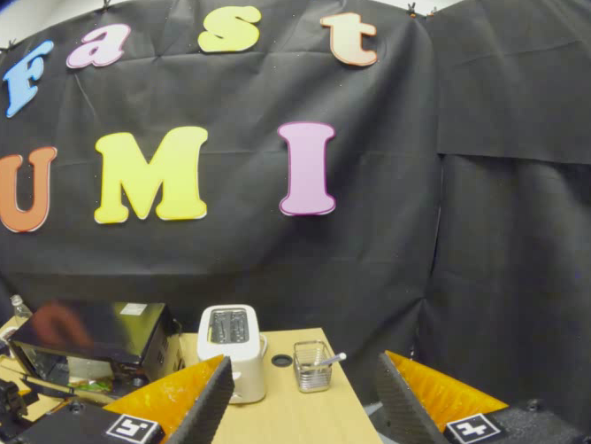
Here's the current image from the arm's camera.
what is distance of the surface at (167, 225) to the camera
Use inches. Close to 30.4in.
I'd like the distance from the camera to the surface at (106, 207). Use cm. Roughly 72.4cm from the viewpoint.
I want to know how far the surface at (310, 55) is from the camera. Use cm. I'd estimate 77.1cm.
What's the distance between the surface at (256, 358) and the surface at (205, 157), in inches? Estimated: 24.1in.
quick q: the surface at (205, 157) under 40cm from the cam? Nope.
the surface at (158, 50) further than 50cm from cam Yep.
